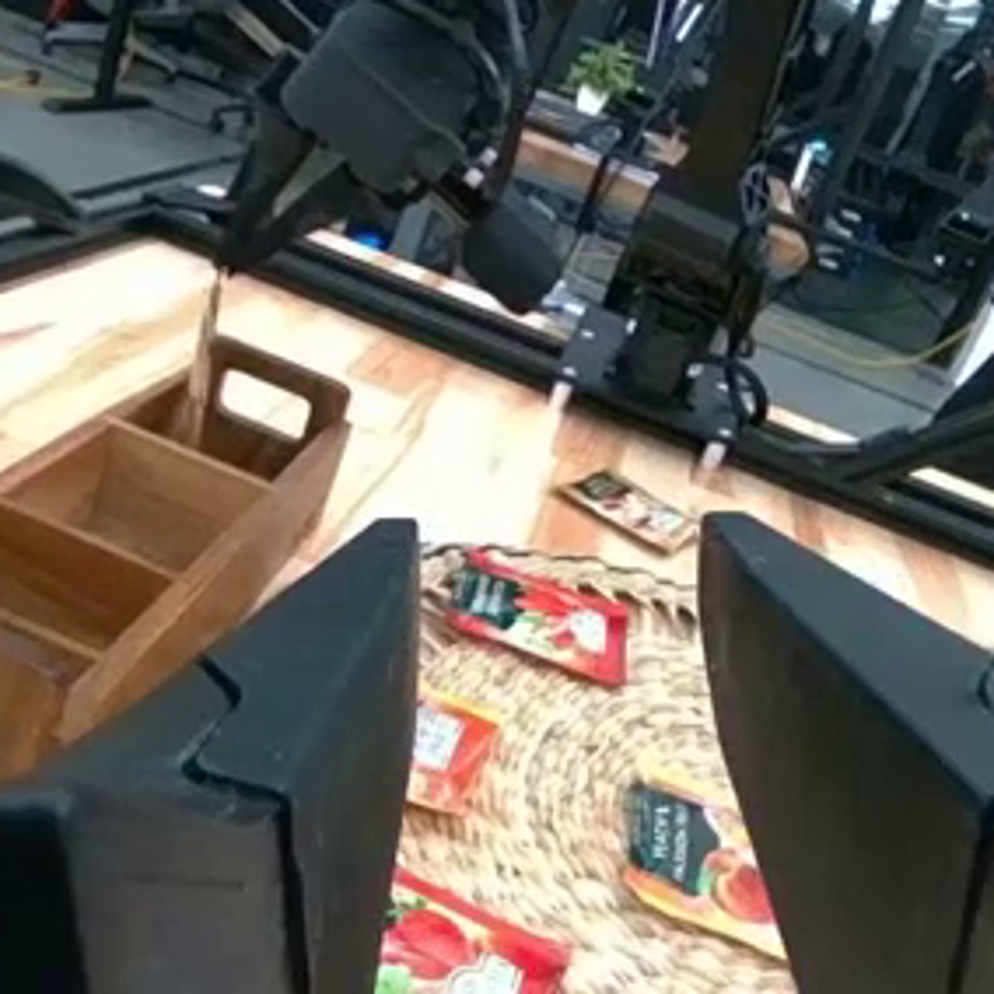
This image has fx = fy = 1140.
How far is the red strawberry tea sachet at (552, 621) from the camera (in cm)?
47.6
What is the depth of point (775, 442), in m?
0.762
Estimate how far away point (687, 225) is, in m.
0.703
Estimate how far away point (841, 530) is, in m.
0.719
